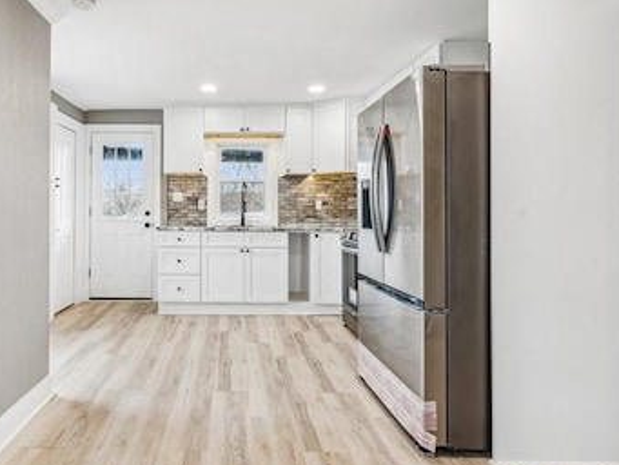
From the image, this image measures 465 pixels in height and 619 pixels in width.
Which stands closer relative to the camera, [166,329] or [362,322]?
[362,322]

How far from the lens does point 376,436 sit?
2.44 meters

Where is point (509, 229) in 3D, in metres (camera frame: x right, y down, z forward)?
(0.84, -0.02, 2.27)

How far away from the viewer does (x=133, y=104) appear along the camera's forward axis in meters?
5.01

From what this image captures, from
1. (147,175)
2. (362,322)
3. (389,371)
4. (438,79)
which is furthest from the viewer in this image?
(147,175)

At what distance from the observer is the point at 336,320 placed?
497 centimetres

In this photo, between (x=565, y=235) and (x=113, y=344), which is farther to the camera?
(x=113, y=344)

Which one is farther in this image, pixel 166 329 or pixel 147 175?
pixel 147 175

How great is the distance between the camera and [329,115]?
5293mm

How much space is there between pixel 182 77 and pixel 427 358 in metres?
3.12

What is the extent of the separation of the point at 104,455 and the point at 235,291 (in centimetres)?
297

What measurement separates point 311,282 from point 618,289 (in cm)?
308

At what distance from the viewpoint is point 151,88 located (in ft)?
14.2

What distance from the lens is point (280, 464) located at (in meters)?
2.09

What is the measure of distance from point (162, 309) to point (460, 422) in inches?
133

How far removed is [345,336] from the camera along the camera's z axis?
14.3ft

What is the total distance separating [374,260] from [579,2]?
1533 millimetres

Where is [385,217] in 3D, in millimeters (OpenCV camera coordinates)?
(366, -89, 2589)

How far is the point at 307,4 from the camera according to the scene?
267 cm

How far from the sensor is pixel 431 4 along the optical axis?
2834mm

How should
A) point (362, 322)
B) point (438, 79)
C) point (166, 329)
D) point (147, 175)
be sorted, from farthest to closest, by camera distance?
1. point (147, 175)
2. point (166, 329)
3. point (362, 322)
4. point (438, 79)

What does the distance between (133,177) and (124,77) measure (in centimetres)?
168

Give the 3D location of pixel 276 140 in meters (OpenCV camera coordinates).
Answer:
(-0.43, -1.07, 5.37)
